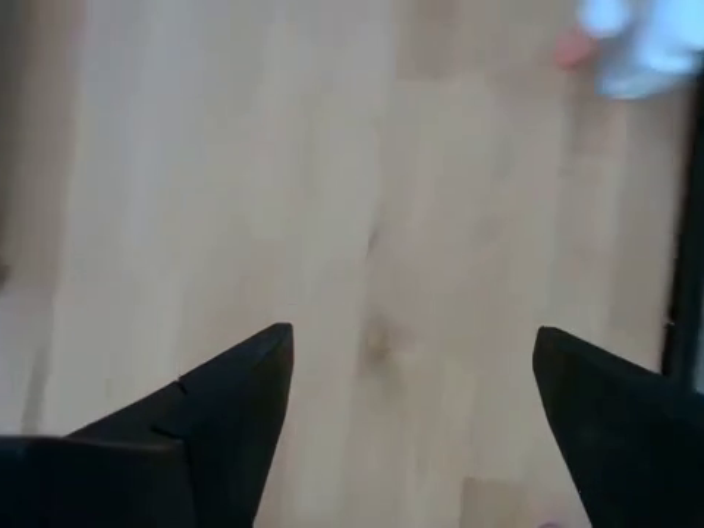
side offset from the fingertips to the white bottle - right 6.7 inches
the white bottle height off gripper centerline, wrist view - up 3.6 inches
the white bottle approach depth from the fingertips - 9.2 inches
